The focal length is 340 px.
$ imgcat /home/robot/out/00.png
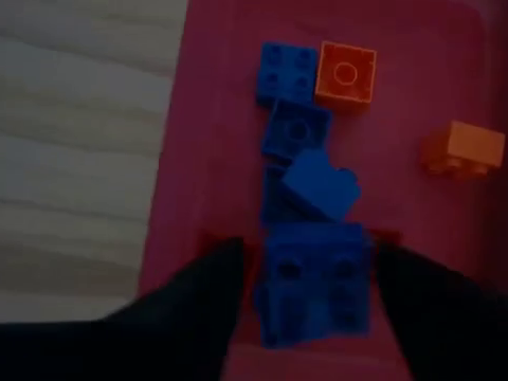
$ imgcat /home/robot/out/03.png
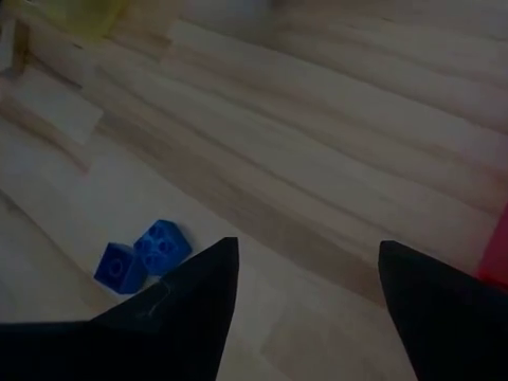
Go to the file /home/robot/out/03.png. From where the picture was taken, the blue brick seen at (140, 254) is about 0.278 m away.
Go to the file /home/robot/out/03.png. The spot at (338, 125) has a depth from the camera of 0.255 m.
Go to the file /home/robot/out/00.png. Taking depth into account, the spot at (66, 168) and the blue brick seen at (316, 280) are 0.165 m apart.
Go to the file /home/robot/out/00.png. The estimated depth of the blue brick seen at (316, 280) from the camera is 0.114 m.
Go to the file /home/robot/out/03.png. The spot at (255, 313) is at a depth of 0.247 m.
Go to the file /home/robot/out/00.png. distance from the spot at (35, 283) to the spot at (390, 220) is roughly 0.209 m
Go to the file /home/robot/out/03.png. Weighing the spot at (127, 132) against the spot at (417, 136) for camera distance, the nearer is the spot at (417, 136).
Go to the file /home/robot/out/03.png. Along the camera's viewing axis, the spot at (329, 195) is 0.245 m out.
